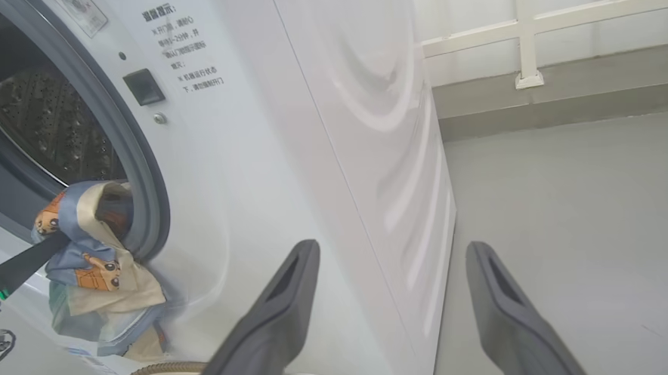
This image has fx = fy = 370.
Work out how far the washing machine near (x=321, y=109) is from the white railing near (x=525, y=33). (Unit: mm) roughly 939 millimeters
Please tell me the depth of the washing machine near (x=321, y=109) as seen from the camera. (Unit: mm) roughly 287 millimeters
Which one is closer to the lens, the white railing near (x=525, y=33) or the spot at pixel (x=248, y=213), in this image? the spot at pixel (x=248, y=213)
